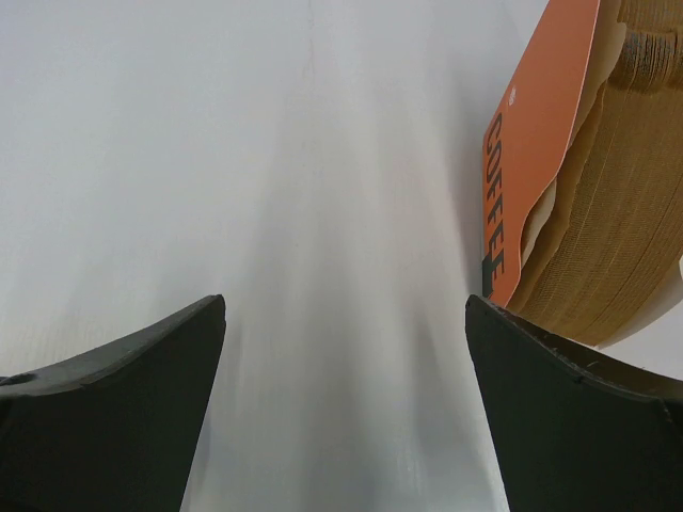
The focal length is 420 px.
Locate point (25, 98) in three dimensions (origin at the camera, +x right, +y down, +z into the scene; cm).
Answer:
(-23.8, -11.8, 30.6)

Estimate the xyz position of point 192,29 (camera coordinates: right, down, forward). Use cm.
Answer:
(-12.2, -18.2, 32.7)

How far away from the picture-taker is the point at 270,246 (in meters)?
0.234

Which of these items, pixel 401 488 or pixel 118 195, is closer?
pixel 401 488

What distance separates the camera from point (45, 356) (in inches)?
8.42

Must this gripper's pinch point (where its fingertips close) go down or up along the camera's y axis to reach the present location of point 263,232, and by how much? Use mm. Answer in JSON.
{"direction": "up", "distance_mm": 32}

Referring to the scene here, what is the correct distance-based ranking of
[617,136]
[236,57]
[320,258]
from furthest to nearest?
[236,57] → [320,258] → [617,136]

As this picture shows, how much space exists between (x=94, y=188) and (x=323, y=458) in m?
0.217

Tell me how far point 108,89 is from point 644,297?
1.155 ft

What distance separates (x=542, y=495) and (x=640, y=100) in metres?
0.125

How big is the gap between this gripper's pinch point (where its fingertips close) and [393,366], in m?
0.063

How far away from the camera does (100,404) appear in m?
0.076

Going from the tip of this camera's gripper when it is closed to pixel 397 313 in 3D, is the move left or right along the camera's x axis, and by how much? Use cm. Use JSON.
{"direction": "right", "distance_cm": 2.7}

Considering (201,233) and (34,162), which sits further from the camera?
(34,162)

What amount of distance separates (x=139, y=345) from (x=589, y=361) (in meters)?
0.100

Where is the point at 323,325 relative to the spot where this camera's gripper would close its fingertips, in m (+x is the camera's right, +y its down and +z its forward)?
(-0.010, 0.017, 0.060)

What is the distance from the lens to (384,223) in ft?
0.768

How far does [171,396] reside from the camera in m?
0.105

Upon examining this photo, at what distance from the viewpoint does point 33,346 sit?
0.712 ft

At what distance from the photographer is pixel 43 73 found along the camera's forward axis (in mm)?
316

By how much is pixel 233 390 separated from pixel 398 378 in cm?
7.8

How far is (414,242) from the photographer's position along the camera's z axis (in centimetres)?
22.8

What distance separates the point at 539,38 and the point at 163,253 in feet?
0.711

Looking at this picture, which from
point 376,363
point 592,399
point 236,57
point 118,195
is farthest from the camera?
point 236,57

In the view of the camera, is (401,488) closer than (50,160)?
Yes

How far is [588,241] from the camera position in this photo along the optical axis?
15.4 cm

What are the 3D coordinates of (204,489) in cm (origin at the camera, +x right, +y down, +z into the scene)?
(-6.1, 9.9, 17.7)
